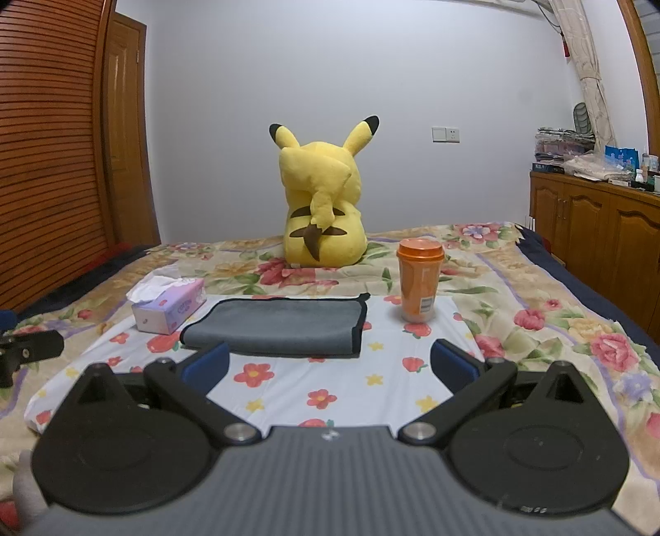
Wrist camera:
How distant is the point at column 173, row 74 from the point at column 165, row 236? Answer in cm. 117.0 cm.
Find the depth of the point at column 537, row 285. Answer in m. 0.626 m.
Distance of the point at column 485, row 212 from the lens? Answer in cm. 172.4 cm.
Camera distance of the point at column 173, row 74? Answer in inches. 61.3 in.
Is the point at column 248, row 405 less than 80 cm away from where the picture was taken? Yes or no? Yes.
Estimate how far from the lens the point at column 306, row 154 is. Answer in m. 0.760 m.
